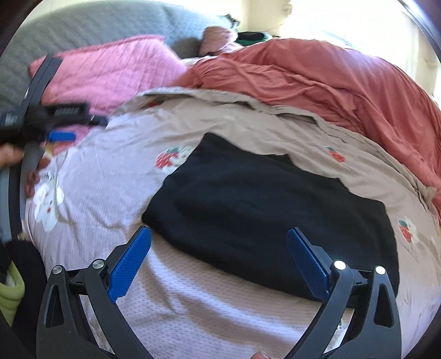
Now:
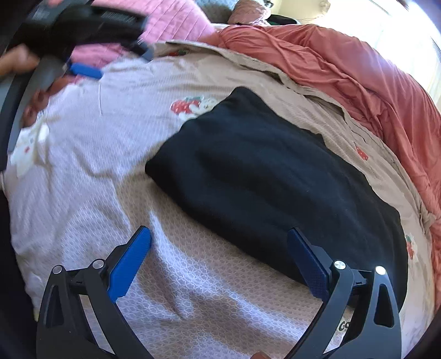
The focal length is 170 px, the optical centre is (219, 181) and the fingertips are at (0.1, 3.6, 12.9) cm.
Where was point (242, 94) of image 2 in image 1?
[209, 139]
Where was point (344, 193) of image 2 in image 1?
[306, 206]
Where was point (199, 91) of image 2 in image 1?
[177, 141]
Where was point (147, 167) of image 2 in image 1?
[143, 217]
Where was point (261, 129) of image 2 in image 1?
[223, 170]
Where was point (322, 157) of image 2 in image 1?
[283, 179]
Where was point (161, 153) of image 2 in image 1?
[151, 205]
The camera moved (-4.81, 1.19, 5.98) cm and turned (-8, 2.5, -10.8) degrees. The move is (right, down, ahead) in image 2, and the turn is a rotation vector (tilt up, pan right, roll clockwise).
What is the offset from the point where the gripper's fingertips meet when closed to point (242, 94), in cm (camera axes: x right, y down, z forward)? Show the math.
Same point in image 1: (209, 139)
Lens distortion: too large to triangulate
Depth by eye ≈ 23.2 cm
Right of the camera ≈ 3.6 cm
Down from the camera ≈ -13.3 cm
Offset = (right, down, depth) − fingertips = (3.6, -13.3, 23.2) − (0.1, 3.6, 12.9) = (3.5, -16.9, 10.3) cm
Between the fingers? no
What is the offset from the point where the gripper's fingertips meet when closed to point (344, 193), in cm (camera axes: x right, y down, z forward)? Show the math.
Same point in image 1: (306, 206)
Lens distortion: too large to triangulate
Depth by eye ≈ 16.9 cm
Right of the camera ≈ 15.6 cm
Down from the camera ≈ 1.5 cm
Offset = (right, down, depth) − fingertips = (15.6, 1.5, 16.9) − (0.1, 3.6, 12.9) = (15.5, -2.1, 4.0) cm
Between the fingers? no
